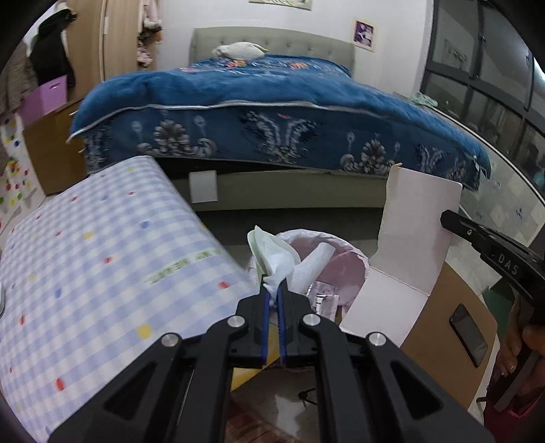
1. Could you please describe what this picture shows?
A black gripper holds a crumpled white tissue-like item near a round bin, with a checked table on the left, a bed with blue bedding behind, and a hand holding another black tool on the right.
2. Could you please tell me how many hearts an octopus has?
Three hearts.
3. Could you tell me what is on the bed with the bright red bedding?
The bedding is actually blue, and there is a pale pillow-like item on top of it.
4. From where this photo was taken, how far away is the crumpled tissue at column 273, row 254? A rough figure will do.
Roughly 132 millimeters.
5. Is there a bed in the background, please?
Yes, there is.
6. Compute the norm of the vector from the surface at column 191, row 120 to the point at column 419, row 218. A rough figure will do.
Roughly 511 millimeters in a straight line.
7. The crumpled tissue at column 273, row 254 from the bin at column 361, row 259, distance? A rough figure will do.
approx 366 millimeters
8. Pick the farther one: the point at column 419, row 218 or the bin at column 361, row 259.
The bin, it's more distant.
